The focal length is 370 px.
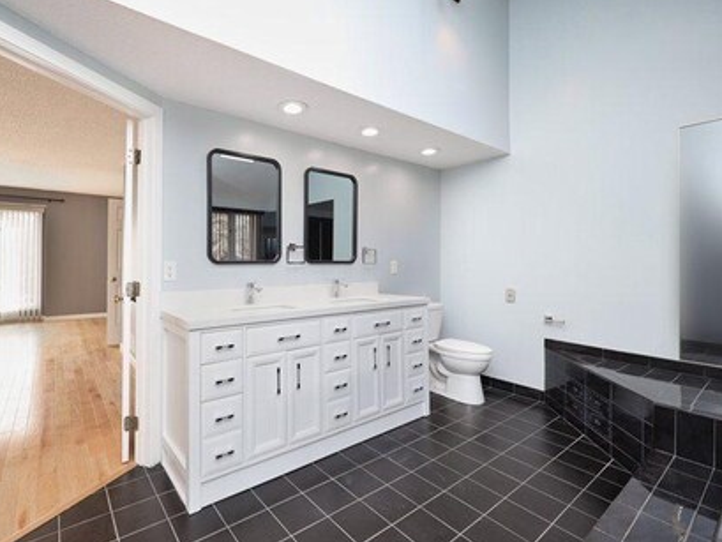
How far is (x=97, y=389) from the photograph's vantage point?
2.94m

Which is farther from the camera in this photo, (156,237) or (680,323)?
(680,323)

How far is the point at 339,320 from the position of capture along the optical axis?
2.23 metres

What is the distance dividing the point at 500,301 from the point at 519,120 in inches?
59.4

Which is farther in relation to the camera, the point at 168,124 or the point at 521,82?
the point at 521,82

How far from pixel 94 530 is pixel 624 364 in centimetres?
327

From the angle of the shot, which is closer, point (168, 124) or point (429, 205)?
point (168, 124)

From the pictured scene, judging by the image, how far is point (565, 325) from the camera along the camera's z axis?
3.12m

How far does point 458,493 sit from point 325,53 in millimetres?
2291

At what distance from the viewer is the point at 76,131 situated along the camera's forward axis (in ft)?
9.36

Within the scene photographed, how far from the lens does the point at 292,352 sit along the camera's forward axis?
199 centimetres

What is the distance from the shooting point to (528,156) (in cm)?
322

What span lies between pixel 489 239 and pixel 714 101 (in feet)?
5.06

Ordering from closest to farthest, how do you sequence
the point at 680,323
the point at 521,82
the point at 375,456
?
the point at 375,456
the point at 680,323
the point at 521,82

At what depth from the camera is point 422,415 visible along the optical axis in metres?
2.83

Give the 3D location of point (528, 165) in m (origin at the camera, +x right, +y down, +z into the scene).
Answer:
(1.29, -0.87, 3.23)

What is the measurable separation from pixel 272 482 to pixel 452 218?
108 inches

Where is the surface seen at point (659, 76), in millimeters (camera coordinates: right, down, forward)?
(1899, -1292, 2739)

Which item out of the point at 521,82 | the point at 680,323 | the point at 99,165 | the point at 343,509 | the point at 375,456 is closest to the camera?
the point at 343,509

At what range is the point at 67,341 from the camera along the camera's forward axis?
14.3 feet

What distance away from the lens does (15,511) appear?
4.88ft

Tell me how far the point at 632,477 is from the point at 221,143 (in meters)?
2.90

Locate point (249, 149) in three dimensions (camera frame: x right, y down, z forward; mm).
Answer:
(-762, -804, 2296)
